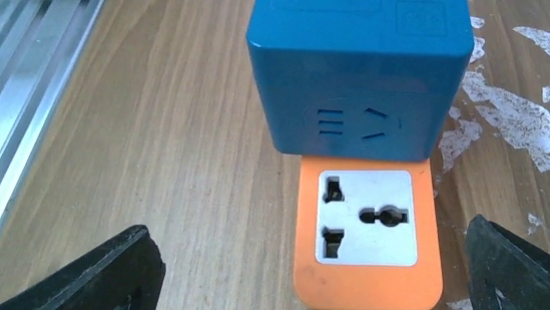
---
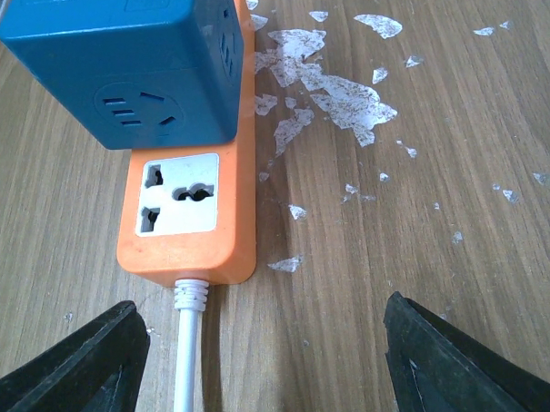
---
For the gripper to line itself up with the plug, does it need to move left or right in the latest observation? left
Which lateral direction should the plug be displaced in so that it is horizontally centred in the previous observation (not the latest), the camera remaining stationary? left
